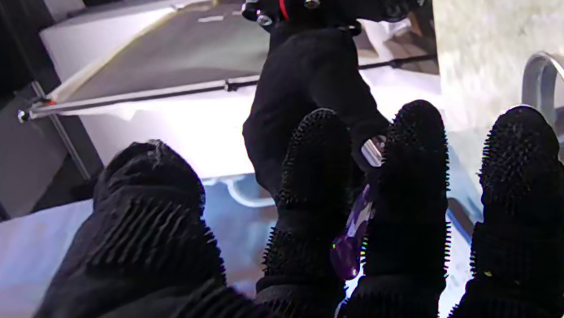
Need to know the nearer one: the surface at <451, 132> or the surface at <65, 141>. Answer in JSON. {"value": "surface at <451, 132>"}
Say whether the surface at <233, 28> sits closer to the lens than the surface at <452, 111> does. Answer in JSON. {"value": false}
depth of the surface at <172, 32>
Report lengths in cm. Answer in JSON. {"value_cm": 224.2}
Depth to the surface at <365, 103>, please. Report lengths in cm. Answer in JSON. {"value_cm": 20.6}
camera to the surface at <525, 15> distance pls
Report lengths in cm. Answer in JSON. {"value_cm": 46.5}
